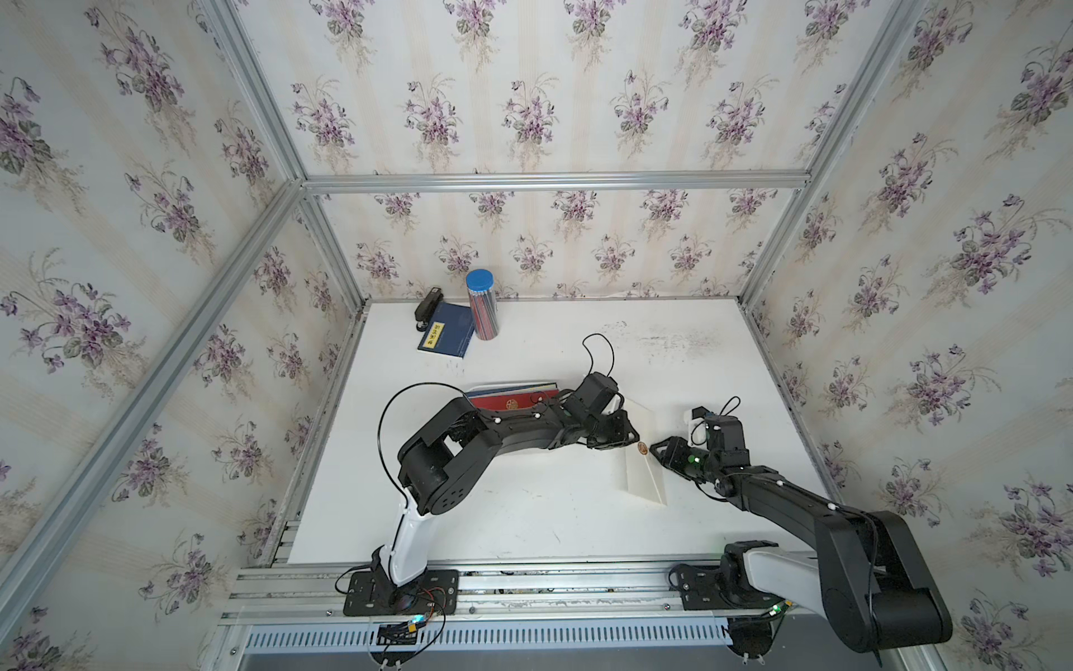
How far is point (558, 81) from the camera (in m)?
0.841
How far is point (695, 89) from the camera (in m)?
0.853
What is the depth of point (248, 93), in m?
0.795
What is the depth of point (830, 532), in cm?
44.4
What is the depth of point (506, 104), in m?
0.868
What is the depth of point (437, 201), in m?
1.030
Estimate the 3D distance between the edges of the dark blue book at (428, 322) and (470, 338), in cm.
13.1
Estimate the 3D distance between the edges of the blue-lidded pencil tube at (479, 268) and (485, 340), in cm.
20.8
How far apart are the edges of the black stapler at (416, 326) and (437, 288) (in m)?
0.145
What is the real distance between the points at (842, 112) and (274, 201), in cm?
121.7
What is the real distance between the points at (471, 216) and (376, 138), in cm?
27.3
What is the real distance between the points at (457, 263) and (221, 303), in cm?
59.2
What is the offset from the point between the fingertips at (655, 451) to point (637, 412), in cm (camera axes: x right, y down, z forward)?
-2.6, -7.6, 6.5
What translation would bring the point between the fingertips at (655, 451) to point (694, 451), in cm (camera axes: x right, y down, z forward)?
4.5, -3.1, -11.2
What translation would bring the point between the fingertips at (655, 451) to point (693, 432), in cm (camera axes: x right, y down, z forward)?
4.6, -6.6, -10.4
